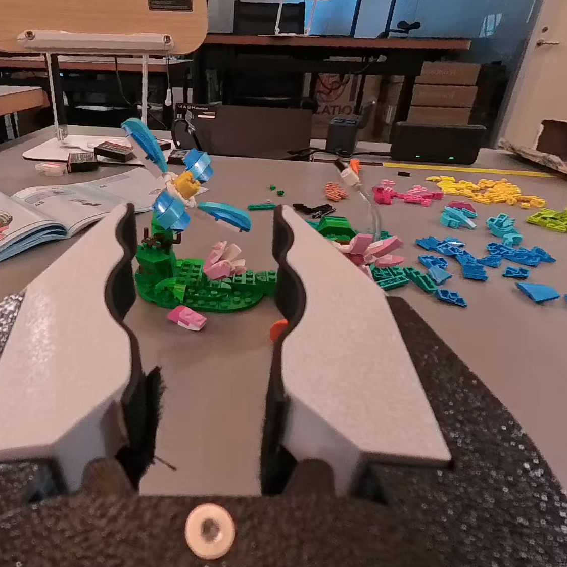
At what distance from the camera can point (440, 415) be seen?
7.6cm

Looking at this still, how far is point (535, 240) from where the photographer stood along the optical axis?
0.452 metres

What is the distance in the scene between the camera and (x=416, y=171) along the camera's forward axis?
2.124ft

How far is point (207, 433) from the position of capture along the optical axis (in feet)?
0.642

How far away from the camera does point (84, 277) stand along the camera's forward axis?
0.090 metres

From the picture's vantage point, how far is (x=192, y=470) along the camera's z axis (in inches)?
7.01

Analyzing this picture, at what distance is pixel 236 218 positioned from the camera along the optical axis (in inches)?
10.60

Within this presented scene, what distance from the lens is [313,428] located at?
72mm
